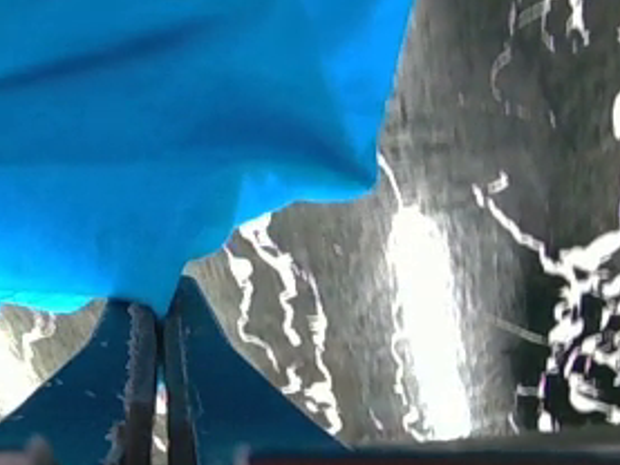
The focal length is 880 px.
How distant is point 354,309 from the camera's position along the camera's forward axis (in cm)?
31.0

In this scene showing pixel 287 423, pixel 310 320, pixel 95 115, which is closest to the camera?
pixel 287 423

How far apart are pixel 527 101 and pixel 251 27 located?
8.6 centimetres

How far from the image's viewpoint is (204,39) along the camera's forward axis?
0.217m

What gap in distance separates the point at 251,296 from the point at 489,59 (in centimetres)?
11.3

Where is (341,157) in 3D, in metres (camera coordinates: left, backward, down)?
(-0.008, -0.236, -0.020)

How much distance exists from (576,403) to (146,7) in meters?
0.222

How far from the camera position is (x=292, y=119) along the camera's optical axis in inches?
8.85

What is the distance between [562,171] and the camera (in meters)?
0.273

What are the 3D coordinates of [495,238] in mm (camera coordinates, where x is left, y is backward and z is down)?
(-57, -290, 1)

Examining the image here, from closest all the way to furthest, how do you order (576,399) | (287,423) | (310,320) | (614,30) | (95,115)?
(287,423) < (95,115) < (614,30) < (310,320) < (576,399)

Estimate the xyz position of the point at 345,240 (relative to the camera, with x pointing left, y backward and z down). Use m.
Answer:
(-0.011, -0.290, 0.002)

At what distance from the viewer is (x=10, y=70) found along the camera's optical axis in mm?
219

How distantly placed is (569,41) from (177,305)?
0.524 feet

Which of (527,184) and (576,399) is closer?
(527,184)

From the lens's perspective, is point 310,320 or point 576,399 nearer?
point 310,320

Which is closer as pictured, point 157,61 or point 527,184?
point 157,61

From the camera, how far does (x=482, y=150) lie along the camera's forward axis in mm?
268

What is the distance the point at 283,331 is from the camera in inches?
12.50

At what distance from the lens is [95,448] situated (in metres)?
0.078

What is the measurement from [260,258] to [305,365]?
0.055m

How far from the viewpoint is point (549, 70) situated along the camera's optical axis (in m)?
0.251
